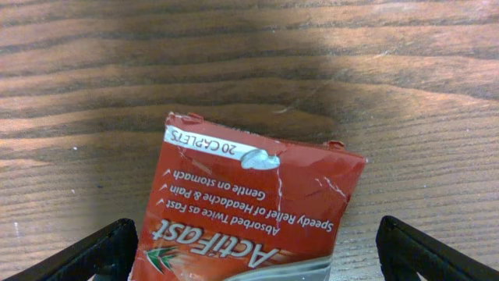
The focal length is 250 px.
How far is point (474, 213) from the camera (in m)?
0.12
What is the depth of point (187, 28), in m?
0.12
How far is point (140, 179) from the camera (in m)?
0.12
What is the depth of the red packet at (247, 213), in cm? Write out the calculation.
Physical span ≈ 6.1 cm
Edges: (150, 195), (336, 231)
Span in pixels = √((336 − 150)² + (231 − 195)²) = 189 px
Depth = focal length × physical span ÷ span in pixels = 250 × 6.1 ÷ 189 = 8.1 cm
